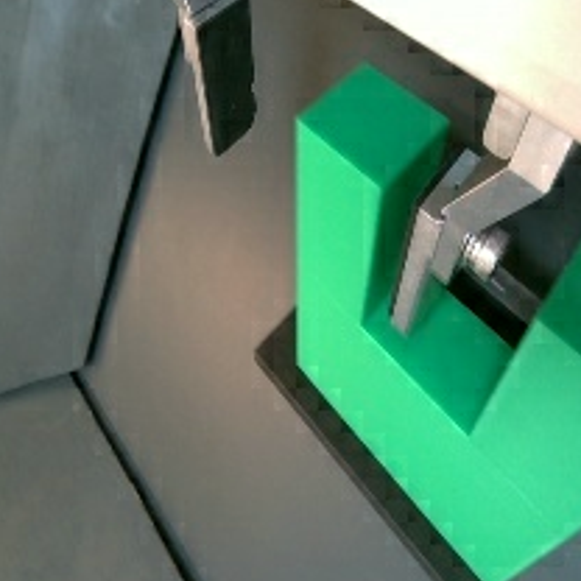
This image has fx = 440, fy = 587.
what is distance of point (487, 395) to the camera
(in cm) Use a full sentence.
The distance between the lens and point (487, 395) is 13.0 cm.
Any idea how far point (459, 523) is from point (54, 135)? (in cm) Use a full sentence.
In the real scene, point (459, 523) and point (54, 135) are separated by 28.4 cm, point to point.
Taking depth into account, what's the distance between point (277, 537) and point (233, 54)? (in cm) Use a full sentence.
The direct distance between point (277, 537) and point (233, 54) works out to 19.3 cm.
